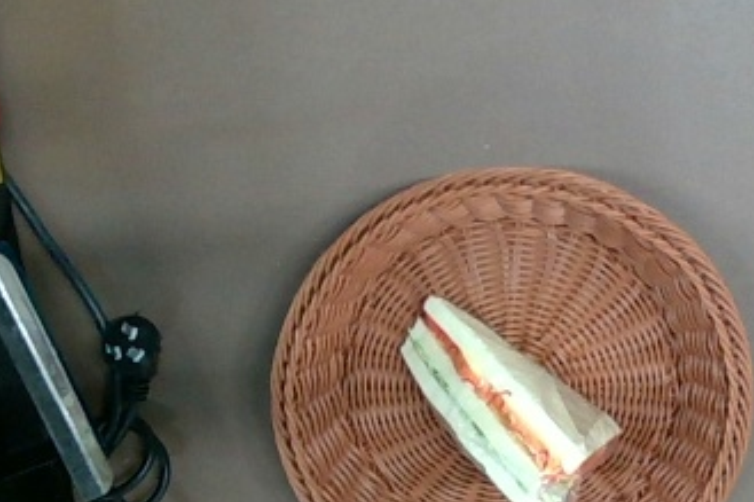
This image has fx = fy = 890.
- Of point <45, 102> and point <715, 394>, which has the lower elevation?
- point <45, 102>
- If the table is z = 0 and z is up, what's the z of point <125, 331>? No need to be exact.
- 18 mm
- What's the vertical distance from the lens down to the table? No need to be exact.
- 560 mm
